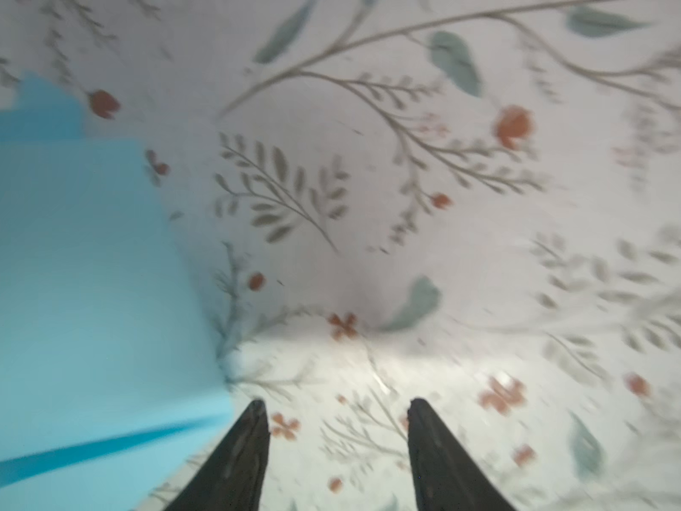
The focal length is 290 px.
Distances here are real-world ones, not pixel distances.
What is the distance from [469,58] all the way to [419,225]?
0.168 ft

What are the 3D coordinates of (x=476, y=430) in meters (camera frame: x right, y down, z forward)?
(0.057, 0.068, 0.119)

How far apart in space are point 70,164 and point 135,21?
0.184 ft

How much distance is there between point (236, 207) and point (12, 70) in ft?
0.31

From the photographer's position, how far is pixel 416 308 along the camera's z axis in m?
0.11

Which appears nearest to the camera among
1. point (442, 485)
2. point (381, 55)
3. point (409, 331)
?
point (442, 485)

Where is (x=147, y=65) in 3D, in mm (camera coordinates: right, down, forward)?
(-68, -63, 100)

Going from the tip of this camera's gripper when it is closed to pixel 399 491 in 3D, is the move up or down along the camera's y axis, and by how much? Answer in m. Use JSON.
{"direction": "down", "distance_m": 0.051}

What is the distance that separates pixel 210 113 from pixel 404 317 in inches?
3.94

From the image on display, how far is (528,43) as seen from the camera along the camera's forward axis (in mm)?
86

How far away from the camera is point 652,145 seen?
0.09m

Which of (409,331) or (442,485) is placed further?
(409,331)

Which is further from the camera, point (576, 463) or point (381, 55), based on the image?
point (576, 463)

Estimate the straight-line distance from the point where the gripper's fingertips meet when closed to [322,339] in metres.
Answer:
0.03

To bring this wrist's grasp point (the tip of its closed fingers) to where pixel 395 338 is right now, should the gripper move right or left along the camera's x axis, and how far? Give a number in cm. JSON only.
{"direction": "right", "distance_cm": 2.2}

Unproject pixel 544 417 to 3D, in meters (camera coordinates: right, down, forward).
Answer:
(0.082, 0.061, 0.115)

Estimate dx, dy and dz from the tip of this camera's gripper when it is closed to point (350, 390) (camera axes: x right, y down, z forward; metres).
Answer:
(0.005, 0.003, 0.027)

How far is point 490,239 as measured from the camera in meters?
0.10

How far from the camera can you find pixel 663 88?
0.280ft

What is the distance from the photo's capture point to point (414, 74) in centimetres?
9.2

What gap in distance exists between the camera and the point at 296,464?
0.13 m

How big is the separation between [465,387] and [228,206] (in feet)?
0.38

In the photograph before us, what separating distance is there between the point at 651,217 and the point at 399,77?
3.69 inches

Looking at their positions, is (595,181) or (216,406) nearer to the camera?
(595,181)

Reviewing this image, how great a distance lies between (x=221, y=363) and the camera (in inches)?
4.93

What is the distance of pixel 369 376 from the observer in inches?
4.69

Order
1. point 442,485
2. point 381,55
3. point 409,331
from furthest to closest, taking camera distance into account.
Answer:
1. point 409,331
2. point 381,55
3. point 442,485
